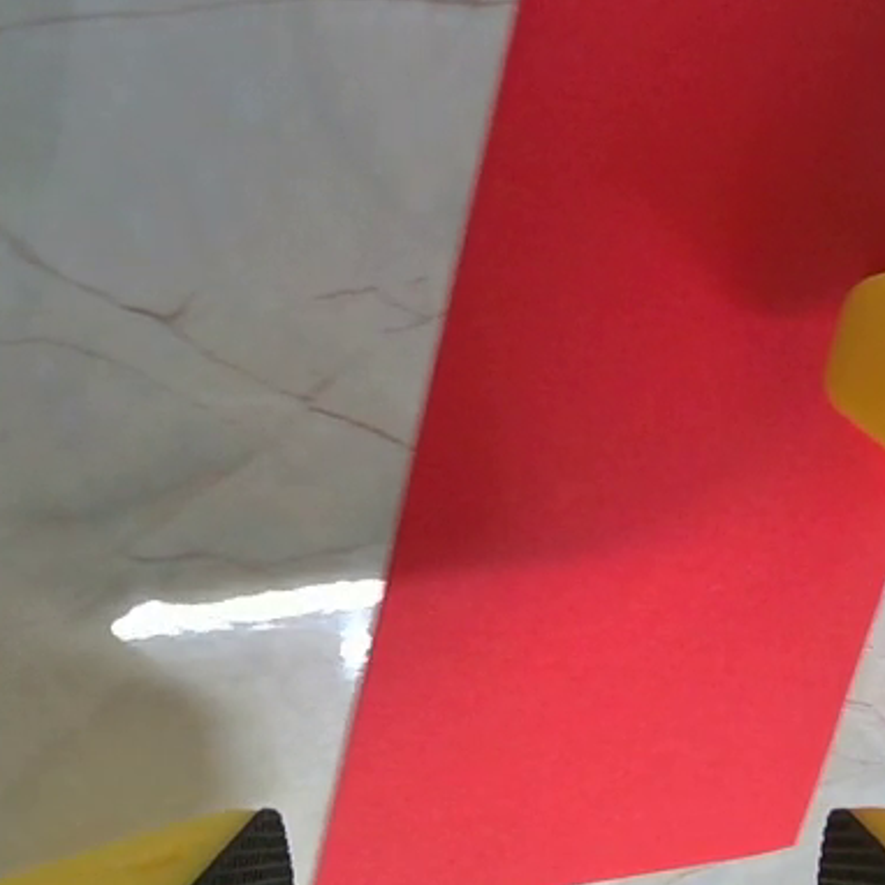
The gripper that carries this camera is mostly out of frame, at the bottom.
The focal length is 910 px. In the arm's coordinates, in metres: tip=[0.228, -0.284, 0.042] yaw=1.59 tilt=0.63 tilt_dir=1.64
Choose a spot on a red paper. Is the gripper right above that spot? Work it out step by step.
Red paper: pixel (647, 531)
Where the gripper would land: (428, 728)
Gap right in the picture: about 0.033 m
Gap up in the picture: about 0.017 m
Picture right, in the arm's axes = (cos(yaw), sin(yaw)) = (cos(1.59), sin(1.59)) = (-0.019, 1.000)
Picture up, in the arm's axes = (-sin(yaw), cos(yaw)) = (-1.000, -0.019)
Move = gap right * picture right + gap up * picture up = 0.033 * (-0.019, 1.000) + 0.017 * (-1.000, -0.019) = (-0.018, 0.033) m
Goal = tip + move = (0.228, -0.284) + (-0.018, 0.033) = (0.210, -0.251) m
Length of the move = sqrt((-0.018)^2 + 0.033^2) = 0.038 m
Lined up (within 0.02 m)? 0.038 >= 0.02, so no
